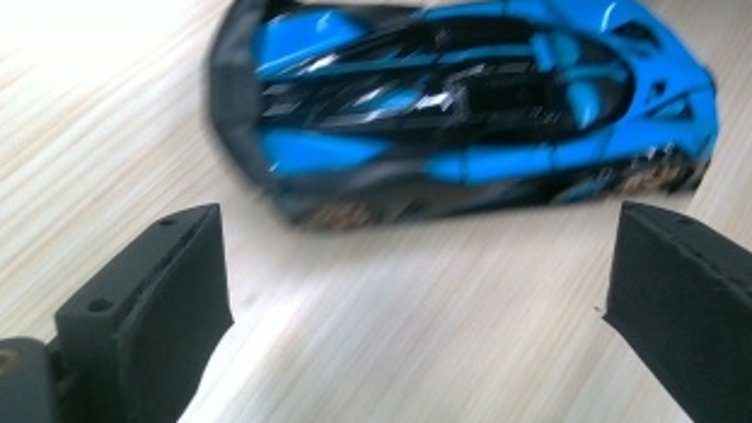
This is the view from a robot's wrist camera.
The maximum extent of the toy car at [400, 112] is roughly 5.7 inches.
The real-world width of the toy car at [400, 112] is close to 2.5 inches.
